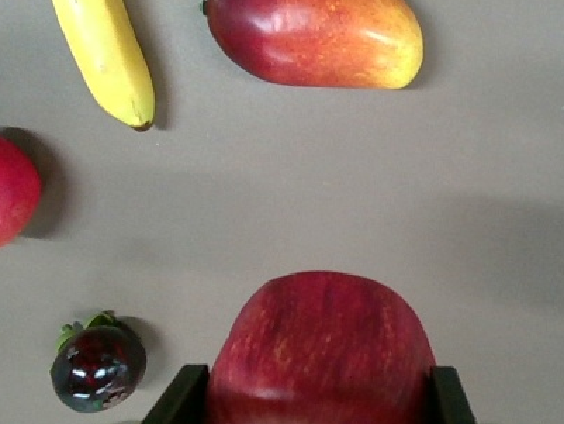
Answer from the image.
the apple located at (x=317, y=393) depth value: 12.8 cm
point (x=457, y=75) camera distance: 31.4 cm
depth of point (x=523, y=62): 30.2 cm
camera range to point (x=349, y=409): 12.7 cm
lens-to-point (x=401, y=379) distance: 13.5 cm
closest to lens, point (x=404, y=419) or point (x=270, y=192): point (x=404, y=419)
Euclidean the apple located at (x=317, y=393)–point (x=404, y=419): 2.3 cm
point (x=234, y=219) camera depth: 37.9 cm
